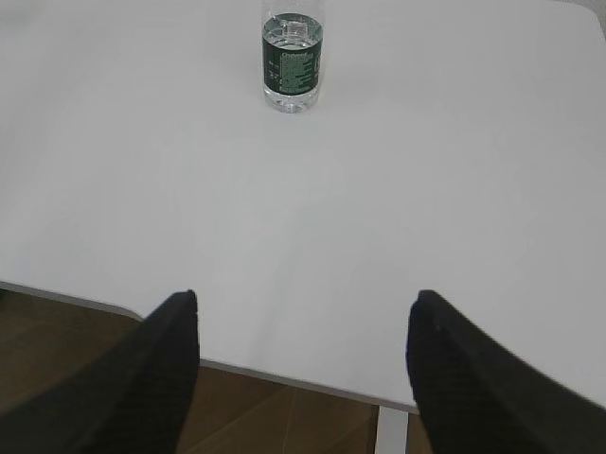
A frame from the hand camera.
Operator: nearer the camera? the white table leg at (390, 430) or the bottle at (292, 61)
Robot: The bottle.
